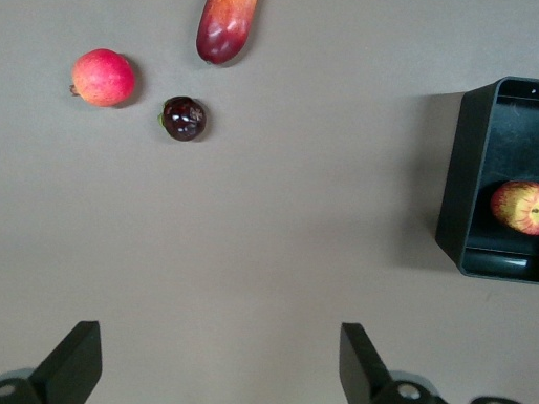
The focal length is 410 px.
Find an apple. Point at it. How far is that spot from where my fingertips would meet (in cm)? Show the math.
Where the fingertips would meet: at (220, 344), depth ≈ 16.4 cm
Apple: at (525, 208), depth ≈ 51.6 cm
Ahead = object depth − fingertip depth = 51.6 − 16.4 = 35.2 cm
Right of the fingertips ≈ 36.9 cm
Down from the fingertips ≈ -3.9 cm
Total distance = √(ahead² + right² + down²) = √(35.2² + 36.9² + (-3.9)²) = 51.1 cm
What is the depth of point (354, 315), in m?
0.627
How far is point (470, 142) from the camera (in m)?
0.514
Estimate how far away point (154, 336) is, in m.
0.656
